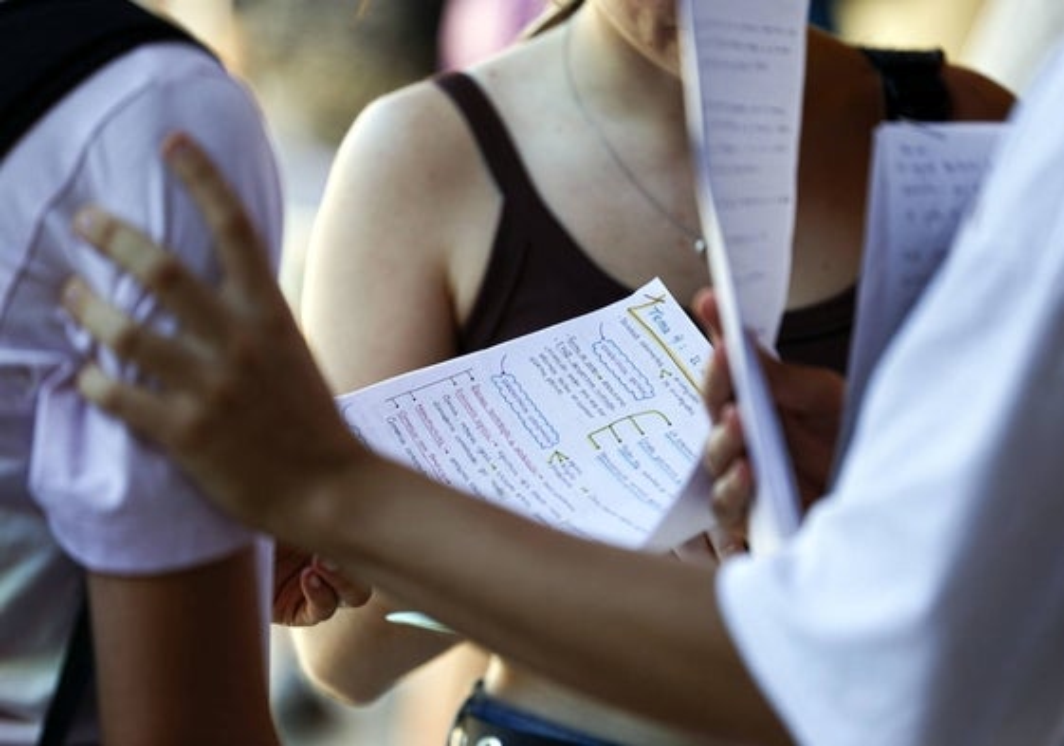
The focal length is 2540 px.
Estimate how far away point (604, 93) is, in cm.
161.0
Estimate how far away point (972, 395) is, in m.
1.03
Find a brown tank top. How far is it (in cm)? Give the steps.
Position in the image: (577, 279)
Opposite edges: (494, 249), (937, 116)
Size in pixels = √((937 - 494)² + (249 - 116)²) = 463 px
True size ≈ 28.1 cm
Distance from the camera = focal length × true size / size in pixels = 2540 × 28.1 / 463 = 154.2 cm
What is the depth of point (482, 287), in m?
1.54
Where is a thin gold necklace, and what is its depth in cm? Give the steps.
Position in the image: (613, 150)
Opposite edges: (562, 40), (698, 253)
Size in pixels = √((698 - 562)² + (253 - 40)²) = 253 px
True size ≈ 15.7 cm
Distance from the camera = focal length × true size / size in pixels = 2540 × 15.7 / 253 = 157.6 cm
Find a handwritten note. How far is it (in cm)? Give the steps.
Position in the image: (558, 418)
Opposite edges: (357, 433), (702, 407)
Size in pixels = √((702 - 357)² + (433 - 407)²) = 346 px
True size ≈ 17.9 cm
Distance from the camera = focal length × true size / size in pixels = 2540 × 17.9 / 346 = 131.4 cm
